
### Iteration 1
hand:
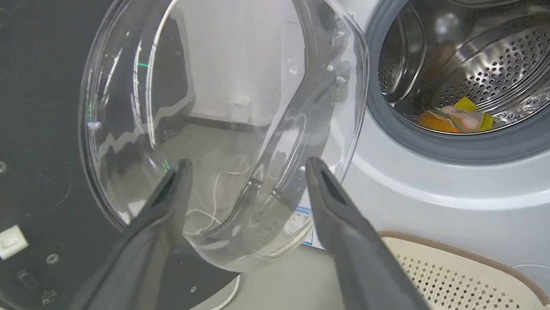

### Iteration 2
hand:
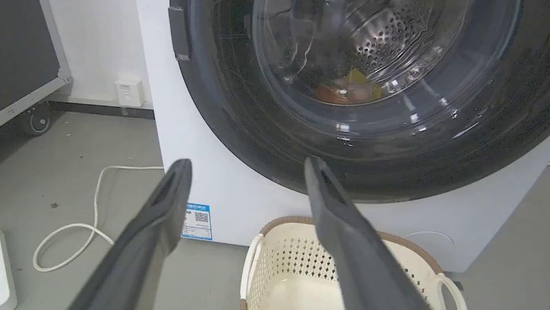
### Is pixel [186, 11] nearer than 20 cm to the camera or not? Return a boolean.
False

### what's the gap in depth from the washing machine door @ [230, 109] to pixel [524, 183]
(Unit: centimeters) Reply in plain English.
6.8 cm, approximately.

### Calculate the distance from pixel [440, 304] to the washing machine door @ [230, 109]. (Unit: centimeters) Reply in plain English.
It comes to 41.8 cm.

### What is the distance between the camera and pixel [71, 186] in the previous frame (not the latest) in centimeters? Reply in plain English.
It's roughly 17.9 cm from the lens.

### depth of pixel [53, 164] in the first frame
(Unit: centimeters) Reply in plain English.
I'd say 16.6 cm.

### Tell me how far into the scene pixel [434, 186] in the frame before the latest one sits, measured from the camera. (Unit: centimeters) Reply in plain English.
It's roughly 53.6 cm from the lens.

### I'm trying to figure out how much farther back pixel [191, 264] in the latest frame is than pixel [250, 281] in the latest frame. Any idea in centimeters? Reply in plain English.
16.3 cm farther.

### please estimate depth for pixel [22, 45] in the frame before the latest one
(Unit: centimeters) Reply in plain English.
13.6 cm.

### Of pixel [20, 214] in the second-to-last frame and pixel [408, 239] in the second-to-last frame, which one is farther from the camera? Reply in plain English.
The farther one is pixel [408, 239] in the second-to-last frame.

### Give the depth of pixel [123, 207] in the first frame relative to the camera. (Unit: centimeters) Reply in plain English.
The camera is 20.3 cm from pixel [123, 207] in the first frame.

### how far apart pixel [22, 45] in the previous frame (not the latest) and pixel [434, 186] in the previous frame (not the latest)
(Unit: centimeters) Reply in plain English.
About 59.4 cm.

